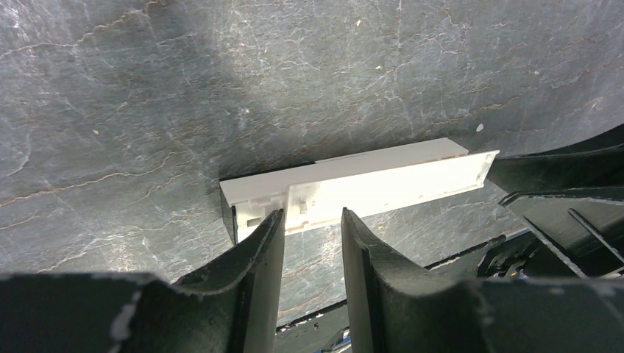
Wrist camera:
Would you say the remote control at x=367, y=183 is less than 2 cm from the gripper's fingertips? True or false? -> False
